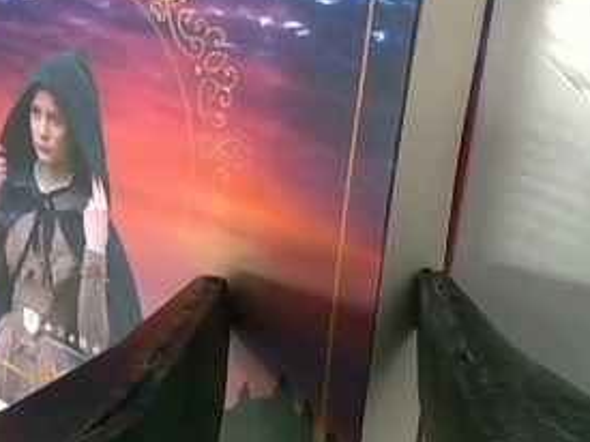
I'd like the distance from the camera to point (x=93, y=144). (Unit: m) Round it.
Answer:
about 0.16 meters
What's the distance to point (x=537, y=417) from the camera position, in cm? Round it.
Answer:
about 8 centimeters
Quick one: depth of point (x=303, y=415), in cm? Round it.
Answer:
about 14 centimeters
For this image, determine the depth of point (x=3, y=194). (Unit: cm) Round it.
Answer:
about 18 centimeters
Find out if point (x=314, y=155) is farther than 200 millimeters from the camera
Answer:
no
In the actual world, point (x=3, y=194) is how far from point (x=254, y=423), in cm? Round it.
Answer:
about 7 centimeters
